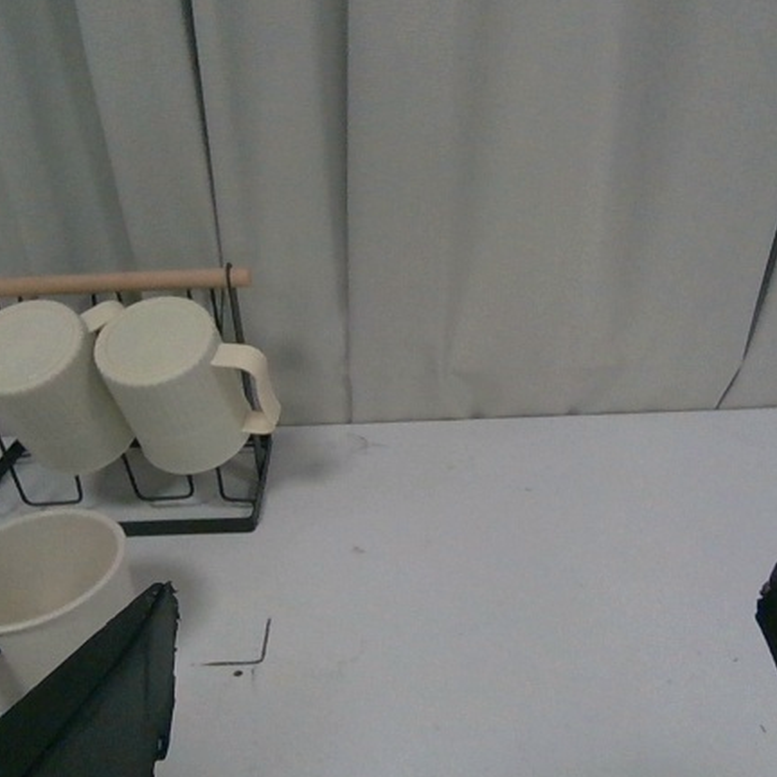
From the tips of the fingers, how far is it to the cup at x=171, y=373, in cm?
I estimate 35.3 cm.
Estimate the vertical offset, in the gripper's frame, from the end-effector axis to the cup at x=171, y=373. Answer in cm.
Move the gripper 11.5 cm down.
